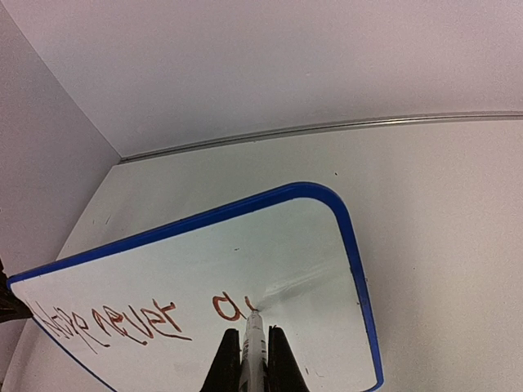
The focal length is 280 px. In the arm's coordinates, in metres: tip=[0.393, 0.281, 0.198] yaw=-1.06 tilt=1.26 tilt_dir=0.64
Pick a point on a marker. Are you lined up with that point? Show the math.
Marker: at (254, 328)
Going straight down, the gripper lands at: (262, 337)
Gap right in the picture ≈ 0.000 m
Gap up in the picture ≈ 0.002 m
Picture right, in the arm's axes = (cos(yaw), sin(yaw)) = (cos(-1.06), sin(-1.06)) = (0.489, -0.872)
Picture up, in the arm's axes = (-sin(yaw), cos(yaw)) = (0.872, 0.489)
Move = gap right × picture right + gap up × picture up = 0.000 × (0.489, -0.872) + 0.002 × (0.872, 0.489) = (0.002, 0.001) m
New position = tip + move = (0.393, 0.281) + (0.002, 0.001) = (0.395, 0.282) m
Length of the move = √(0.002² + 0.001²) = 0.002 m
Lined up (within 0.02 m)? 0.002 < 0.02, so yes
